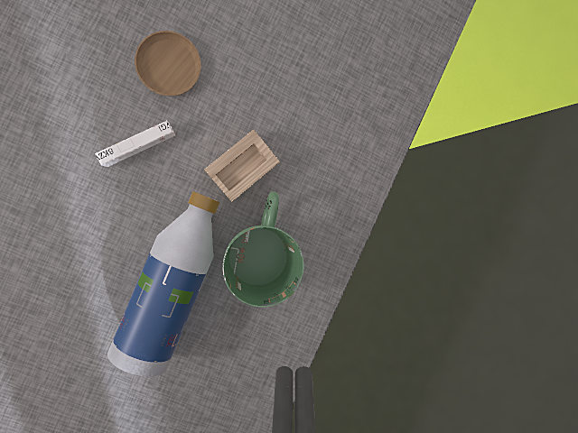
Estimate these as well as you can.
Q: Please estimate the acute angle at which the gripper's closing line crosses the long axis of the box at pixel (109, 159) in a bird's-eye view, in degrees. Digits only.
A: 27
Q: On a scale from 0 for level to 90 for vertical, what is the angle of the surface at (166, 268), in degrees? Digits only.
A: 14
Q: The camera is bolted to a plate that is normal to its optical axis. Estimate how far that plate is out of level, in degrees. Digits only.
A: 10
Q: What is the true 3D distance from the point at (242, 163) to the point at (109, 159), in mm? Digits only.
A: 134
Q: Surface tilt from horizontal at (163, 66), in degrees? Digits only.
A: 0
